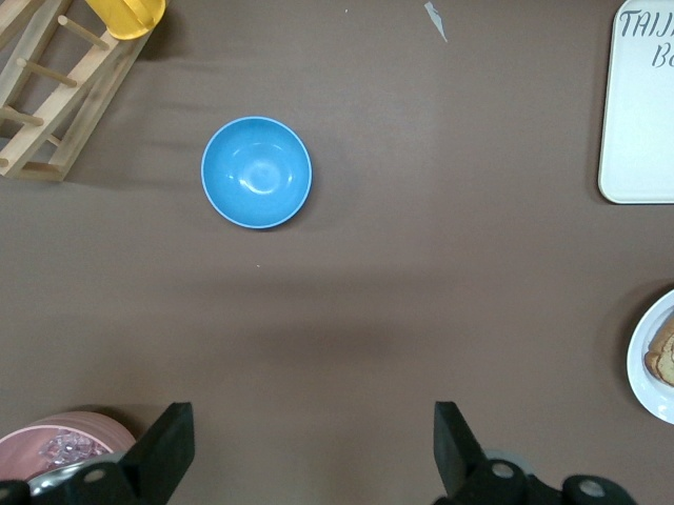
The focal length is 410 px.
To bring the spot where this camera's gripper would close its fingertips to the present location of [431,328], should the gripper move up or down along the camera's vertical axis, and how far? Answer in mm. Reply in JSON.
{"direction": "down", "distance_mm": 40}

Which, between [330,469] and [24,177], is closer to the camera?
[24,177]

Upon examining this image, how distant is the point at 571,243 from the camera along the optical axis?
569 mm

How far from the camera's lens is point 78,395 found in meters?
0.586

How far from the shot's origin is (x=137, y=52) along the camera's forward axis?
508 mm

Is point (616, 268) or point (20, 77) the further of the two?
point (616, 268)

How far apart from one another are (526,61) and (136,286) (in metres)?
0.605

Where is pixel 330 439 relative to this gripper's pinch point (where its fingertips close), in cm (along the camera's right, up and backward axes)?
(-0.5, -21.0, -44.2)

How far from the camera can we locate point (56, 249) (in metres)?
0.553

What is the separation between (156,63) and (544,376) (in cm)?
69.0

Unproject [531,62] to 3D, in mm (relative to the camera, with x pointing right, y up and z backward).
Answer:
(250, 255, -530)

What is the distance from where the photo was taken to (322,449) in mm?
609

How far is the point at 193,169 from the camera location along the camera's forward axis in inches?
21.27

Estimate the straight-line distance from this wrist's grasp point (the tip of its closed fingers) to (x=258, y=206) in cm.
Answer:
40.4

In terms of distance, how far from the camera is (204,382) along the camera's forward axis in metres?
0.587

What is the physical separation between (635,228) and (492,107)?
10.54 inches

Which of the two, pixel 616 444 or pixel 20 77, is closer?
pixel 20 77

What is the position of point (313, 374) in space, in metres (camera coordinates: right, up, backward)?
(-0.039, -0.169, -0.589)

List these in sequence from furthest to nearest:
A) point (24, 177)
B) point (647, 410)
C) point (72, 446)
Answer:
point (647, 410), point (72, 446), point (24, 177)

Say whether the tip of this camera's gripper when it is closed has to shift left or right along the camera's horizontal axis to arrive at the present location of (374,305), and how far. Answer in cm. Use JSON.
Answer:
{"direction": "right", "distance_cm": 5.8}

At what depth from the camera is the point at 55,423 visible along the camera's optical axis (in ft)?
1.687

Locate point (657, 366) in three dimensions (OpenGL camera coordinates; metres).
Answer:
(0.440, -0.152, -0.561)

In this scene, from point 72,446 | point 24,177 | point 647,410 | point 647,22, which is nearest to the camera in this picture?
point 24,177

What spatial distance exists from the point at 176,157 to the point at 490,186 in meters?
0.423

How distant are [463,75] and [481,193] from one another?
156mm

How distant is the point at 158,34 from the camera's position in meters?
0.513

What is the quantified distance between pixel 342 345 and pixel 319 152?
0.271m
